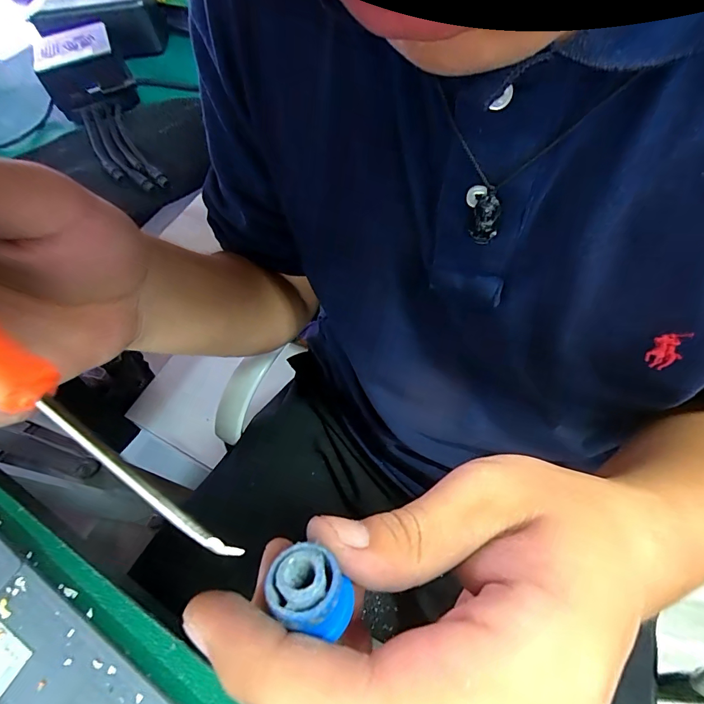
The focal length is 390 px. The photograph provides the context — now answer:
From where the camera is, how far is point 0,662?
0.579ft

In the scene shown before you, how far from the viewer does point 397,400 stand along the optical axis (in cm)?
33.1

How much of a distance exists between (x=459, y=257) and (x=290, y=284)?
0.597 feet

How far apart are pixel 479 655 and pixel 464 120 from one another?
181mm

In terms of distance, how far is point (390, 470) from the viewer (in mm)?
375

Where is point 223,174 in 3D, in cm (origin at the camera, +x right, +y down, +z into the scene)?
(-9.1, -12.6, 27.7)

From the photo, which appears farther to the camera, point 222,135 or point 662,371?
point 222,135

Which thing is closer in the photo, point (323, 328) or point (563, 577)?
point (563, 577)

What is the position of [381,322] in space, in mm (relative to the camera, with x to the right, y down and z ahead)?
(21, -21, 284)

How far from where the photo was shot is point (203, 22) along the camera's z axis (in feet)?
0.719

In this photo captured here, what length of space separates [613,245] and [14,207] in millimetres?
216

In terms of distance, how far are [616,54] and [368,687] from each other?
0.625 feet

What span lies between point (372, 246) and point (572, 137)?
0.115 meters

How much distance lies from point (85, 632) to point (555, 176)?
0.292m

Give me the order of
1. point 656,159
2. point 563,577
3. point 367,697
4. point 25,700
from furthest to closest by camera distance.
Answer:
1. point 25,700
2. point 656,159
3. point 563,577
4. point 367,697

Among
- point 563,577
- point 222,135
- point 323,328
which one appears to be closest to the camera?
point 563,577

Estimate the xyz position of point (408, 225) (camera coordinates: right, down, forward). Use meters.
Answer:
(0.031, -0.070, 0.215)

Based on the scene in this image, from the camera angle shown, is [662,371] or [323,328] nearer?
[662,371]

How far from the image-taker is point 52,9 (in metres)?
0.461

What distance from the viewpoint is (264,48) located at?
0.664 ft

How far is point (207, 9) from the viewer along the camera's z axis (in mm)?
213

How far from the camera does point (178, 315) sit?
20.9 cm

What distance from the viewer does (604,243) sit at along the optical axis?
0.576 feet
